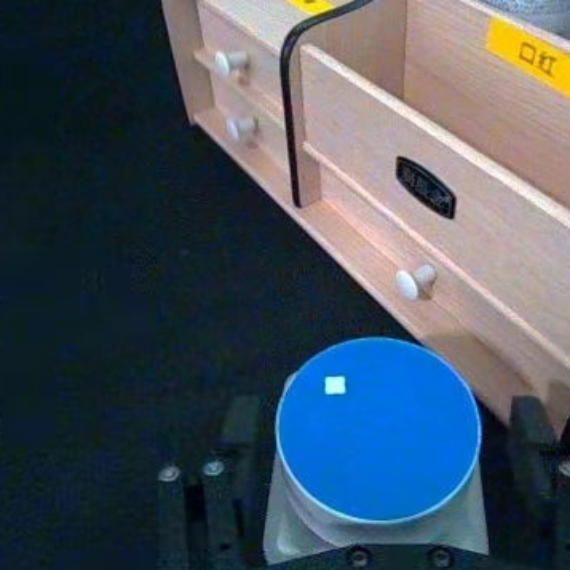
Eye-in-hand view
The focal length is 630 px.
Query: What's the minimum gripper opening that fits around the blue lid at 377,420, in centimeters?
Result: Around 5.4 centimeters
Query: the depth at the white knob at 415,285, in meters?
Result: Around 0.241 meters
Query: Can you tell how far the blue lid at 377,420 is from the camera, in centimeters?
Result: Around 16.3 centimeters
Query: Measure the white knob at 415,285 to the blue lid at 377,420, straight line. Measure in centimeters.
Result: Around 8.4 centimeters
